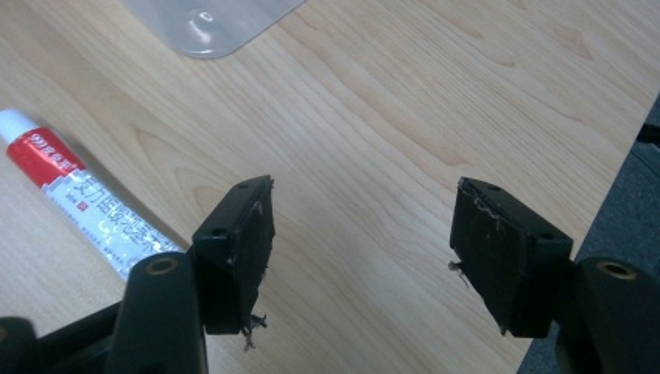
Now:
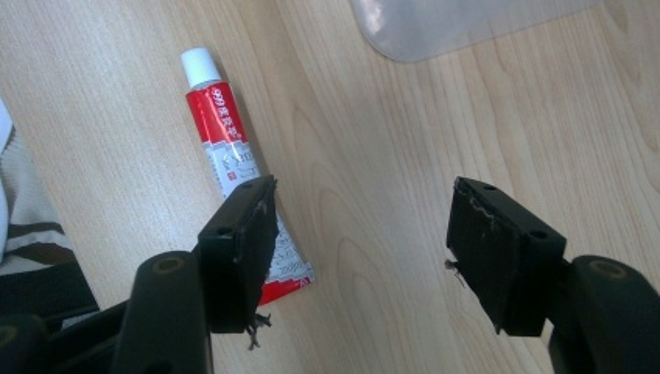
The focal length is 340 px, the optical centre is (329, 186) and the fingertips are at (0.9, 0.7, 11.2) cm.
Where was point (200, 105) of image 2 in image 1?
[20, 153]
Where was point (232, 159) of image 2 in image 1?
[76, 189]
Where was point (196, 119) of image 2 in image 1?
[25, 169]
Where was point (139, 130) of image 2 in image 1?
out of view
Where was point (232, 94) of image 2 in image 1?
[58, 136]
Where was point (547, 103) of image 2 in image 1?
[367, 38]
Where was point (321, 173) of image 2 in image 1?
[187, 175]
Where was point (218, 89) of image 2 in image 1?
[36, 134]
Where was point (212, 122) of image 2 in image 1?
[40, 164]
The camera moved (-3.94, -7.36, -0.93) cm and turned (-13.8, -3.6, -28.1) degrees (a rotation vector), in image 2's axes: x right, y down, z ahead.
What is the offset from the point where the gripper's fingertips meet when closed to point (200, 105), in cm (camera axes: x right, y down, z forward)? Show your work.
In image 1: (20, 153)
Lens distortion: small
Corrected for the turn = (20, 153) rotated by (13.8, 3.6, 28.1) degrees = (100, -75)
Shift in y = -75 − 105 = -180 px
Pixels from centre = -75 − 186 = -261 px
Depth = (focal length × move down − pixels from centre × move ahead) ÷ shift = (340 × (-7.36) − (-261) × (-0.93)) ÷ (-180) = (-2502.4 − 242.73) ÷ (-180) = -2745.13 ÷ (-180) = 15.3 cm
Right of the camera = (x − centre x) × depth ÷ focal length = (200 − 329) × 15.3 ÷ 340 = -5.8 cm
Down from the camera = (y − centre y) × depth ÷ focal length = (105 − 186) × 15.3 ÷ 340 = -3.6 cm
From the fingertips = (right, down, depth) − fingertips = (-5.8, -3.6, 15.3) − (0.9, 0.7, 11.2) = (-6.7, -4.3, 4.1) cm
Between the fingers? no
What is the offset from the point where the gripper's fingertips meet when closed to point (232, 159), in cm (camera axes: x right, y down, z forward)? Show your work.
In image 1: (76, 189)
Lens distortion: small
Corrected for the turn = (76, 189) rotated by (13.8, 3.6, 28.1) degrees = (140, -9)
Shift in y = -9 − 159 = -168 px
Pixels from centre = -9 − 186 = -195 px
Depth = (focal length × move down − pixels from centre × move ahead) ÷ shift = (340 × (-7.36) − (-195) × (-0.93)) ÷ (-168) = (-2502.4 − 181.35) ÷ (-168) = -2683.75 ÷ (-168) = 16.0 cm
Right of the camera = (x − centre x) × depth ÷ focal length = (232 − 329) × 16.0 ÷ 340 = -4.6 cm
Down from the camera = (y − centre y) × depth ÷ focal length = (159 − 186) × 16.0 ÷ 340 = -1.3 cm
From the fingertips = (right, down, depth) − fingertips = (-4.6, -1.3, 16.0) − (0.9, 0.7, 11.2) = (-5.5, -2.0, 4.8) cm
Between the fingers? no
